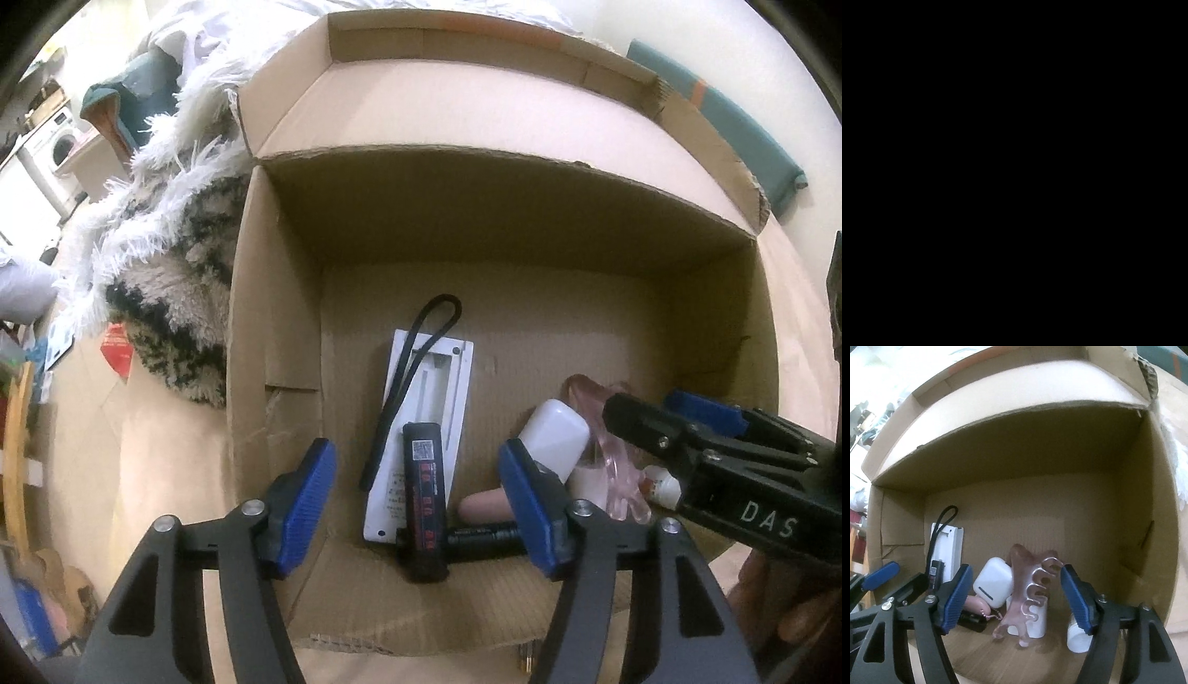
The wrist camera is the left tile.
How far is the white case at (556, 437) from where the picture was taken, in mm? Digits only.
173
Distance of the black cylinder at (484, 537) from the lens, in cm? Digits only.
15
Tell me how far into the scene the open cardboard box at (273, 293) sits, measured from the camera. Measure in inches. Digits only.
5
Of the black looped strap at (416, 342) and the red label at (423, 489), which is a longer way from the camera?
black looped strap
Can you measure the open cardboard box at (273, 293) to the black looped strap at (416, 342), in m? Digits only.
0.08
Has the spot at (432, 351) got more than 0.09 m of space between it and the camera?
Yes.
